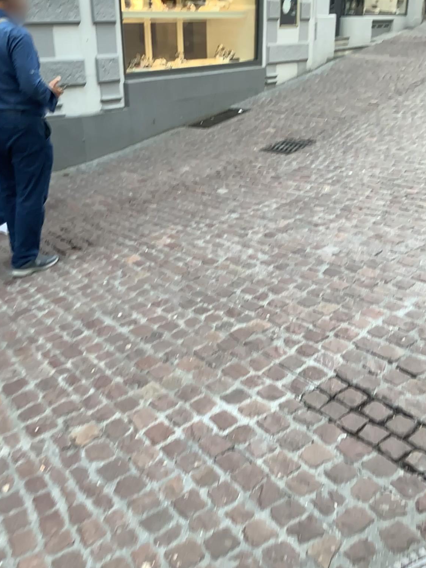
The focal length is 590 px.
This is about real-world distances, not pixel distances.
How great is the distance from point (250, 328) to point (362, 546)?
1295mm

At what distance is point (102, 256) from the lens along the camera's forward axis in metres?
3.98

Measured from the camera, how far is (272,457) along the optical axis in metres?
2.01

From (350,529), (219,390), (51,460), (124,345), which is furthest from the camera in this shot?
(124,345)

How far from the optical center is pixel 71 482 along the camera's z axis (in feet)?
6.60

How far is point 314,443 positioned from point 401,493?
0.34 m

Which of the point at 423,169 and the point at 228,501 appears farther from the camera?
the point at 423,169

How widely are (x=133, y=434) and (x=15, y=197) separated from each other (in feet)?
6.61

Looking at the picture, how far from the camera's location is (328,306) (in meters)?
2.90

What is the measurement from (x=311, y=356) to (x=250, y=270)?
98 centimetres

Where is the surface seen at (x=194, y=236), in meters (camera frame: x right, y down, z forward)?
(-0.13, -0.32, 4.05)

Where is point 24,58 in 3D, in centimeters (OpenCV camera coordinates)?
(-105, -125, 331)

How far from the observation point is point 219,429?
2168mm

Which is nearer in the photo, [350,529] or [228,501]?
[350,529]

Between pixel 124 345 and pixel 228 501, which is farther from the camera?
pixel 124 345

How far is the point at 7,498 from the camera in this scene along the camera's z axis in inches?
78.2

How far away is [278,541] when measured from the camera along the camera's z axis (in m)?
1.69

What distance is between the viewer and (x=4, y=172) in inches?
141

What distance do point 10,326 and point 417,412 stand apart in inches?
84.0

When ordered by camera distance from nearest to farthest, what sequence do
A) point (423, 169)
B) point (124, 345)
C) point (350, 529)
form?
point (350, 529)
point (124, 345)
point (423, 169)

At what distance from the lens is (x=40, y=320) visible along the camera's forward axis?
10.5 ft

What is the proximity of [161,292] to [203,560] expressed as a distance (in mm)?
1827

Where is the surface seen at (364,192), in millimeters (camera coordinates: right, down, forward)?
(1149, -695, 4478)
